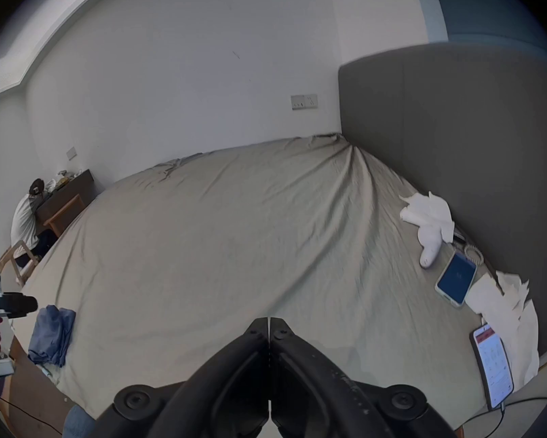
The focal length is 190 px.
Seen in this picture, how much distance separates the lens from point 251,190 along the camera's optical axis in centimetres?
67.9

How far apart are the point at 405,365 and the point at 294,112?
138.4cm

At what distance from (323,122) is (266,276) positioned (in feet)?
4.02

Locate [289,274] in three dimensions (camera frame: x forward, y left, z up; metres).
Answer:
(0.362, -0.031, -0.107)

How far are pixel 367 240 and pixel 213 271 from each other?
34.8 cm

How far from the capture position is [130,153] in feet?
4.16

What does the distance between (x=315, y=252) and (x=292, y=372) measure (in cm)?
34.7

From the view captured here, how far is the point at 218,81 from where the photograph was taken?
1.05 meters

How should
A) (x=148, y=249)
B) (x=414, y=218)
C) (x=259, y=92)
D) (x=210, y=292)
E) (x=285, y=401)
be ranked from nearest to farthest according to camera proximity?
(x=285, y=401), (x=210, y=292), (x=414, y=218), (x=148, y=249), (x=259, y=92)

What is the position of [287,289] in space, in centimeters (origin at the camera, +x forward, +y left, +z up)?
(33.4, -2.6, -12.8)

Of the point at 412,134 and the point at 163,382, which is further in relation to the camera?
the point at 412,134

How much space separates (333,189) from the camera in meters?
0.61

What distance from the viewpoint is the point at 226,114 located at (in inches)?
46.79

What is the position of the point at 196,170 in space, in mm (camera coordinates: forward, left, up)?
(993, 420, 273)

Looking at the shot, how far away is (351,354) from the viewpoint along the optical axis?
0.22m

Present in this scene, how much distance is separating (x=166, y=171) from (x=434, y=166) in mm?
1376

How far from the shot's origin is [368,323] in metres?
0.25

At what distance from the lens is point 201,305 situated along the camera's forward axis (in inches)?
12.77

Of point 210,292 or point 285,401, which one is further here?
point 210,292

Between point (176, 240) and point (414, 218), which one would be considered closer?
point (414, 218)

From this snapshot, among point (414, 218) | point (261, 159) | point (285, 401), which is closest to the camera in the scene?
point (285, 401)

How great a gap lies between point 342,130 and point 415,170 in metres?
0.80

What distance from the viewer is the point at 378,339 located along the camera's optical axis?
0.23m
